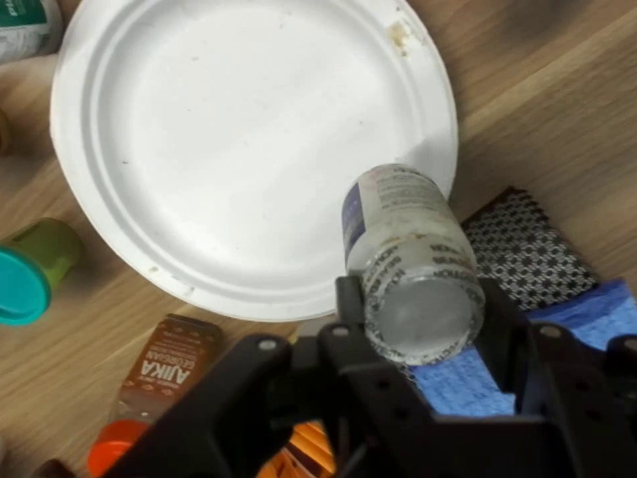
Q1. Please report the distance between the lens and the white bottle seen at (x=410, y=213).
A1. ~16.4cm

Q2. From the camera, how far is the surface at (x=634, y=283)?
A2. ~30.6cm

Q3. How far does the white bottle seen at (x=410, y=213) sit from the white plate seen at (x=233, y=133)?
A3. ~15.0cm

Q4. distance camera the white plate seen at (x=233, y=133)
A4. ~28.1cm

